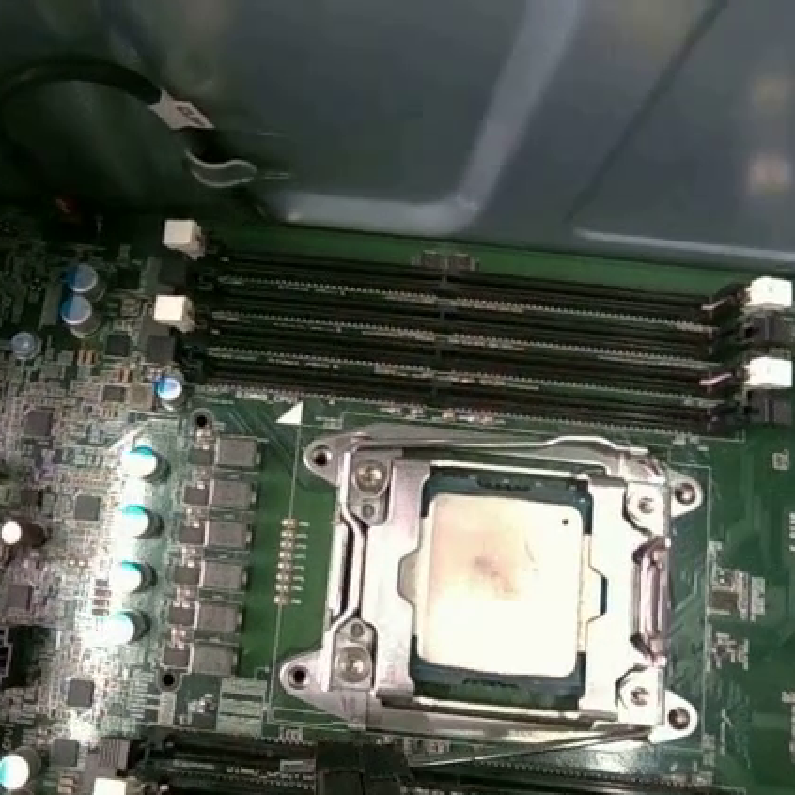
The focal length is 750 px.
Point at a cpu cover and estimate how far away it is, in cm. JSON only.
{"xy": [382, 566], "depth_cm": 18.3}
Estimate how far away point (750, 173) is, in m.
0.162
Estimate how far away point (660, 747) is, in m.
0.182
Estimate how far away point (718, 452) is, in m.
0.193
